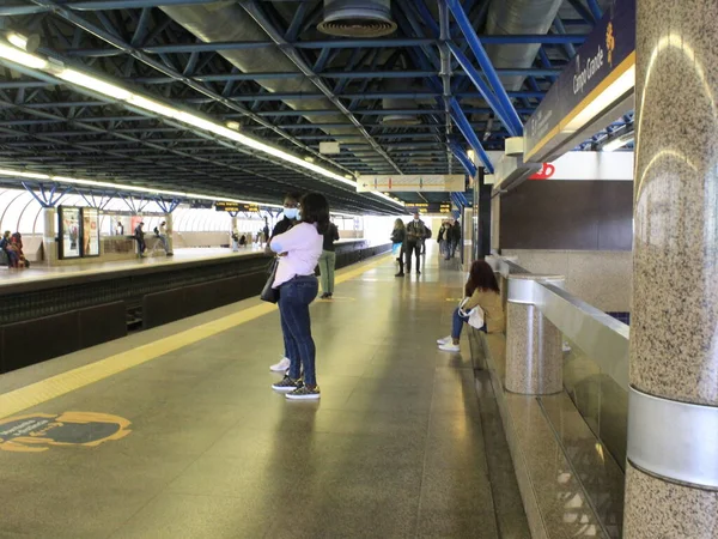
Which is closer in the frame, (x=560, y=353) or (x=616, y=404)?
(x=616, y=404)

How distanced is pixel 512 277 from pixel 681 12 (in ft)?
11.2

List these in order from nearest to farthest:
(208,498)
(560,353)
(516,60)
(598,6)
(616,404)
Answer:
1. (616,404)
2. (208,498)
3. (560,353)
4. (598,6)
5. (516,60)

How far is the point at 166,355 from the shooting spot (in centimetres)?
726

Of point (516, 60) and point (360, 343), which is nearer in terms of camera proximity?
point (360, 343)

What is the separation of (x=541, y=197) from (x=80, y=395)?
11195mm

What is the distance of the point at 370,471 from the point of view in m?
3.96

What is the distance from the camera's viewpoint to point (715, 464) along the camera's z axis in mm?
1645

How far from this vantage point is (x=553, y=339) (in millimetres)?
4660

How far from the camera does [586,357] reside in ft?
11.2

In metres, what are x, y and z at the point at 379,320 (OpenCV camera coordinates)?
(0.32, 0.78, 10.04)

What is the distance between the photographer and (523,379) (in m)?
4.84

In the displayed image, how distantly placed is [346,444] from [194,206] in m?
60.1

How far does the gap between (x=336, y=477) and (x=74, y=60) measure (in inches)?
329

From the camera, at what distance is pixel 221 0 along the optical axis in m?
7.36

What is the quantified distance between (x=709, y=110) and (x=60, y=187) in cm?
4483

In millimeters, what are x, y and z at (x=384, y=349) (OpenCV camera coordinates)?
(305, 945, 7809)

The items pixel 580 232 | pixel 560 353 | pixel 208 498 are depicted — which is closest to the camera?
pixel 208 498

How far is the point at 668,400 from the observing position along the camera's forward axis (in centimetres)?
169

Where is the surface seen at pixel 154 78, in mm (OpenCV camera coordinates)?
(-3475, -3250, 11203)

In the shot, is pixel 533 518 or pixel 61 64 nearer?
pixel 533 518

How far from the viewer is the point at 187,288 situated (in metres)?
13.6

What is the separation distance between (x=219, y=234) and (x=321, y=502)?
2221 inches
